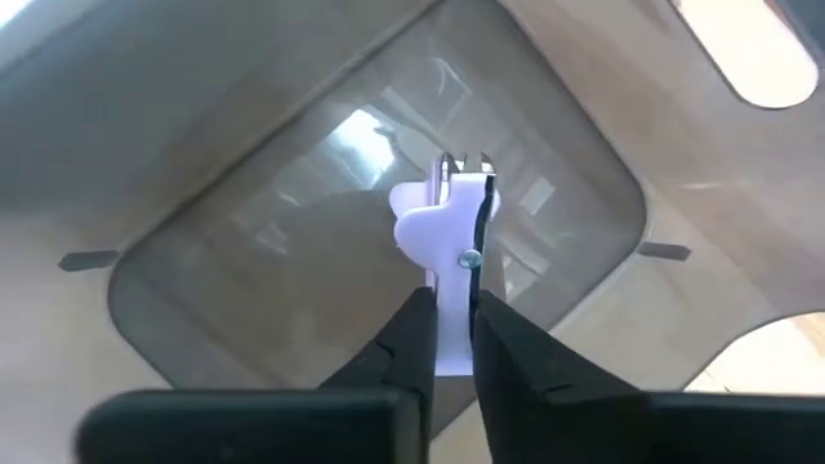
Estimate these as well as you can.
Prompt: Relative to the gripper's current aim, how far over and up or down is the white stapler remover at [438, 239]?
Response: Left 0.004 m / up 0.019 m.

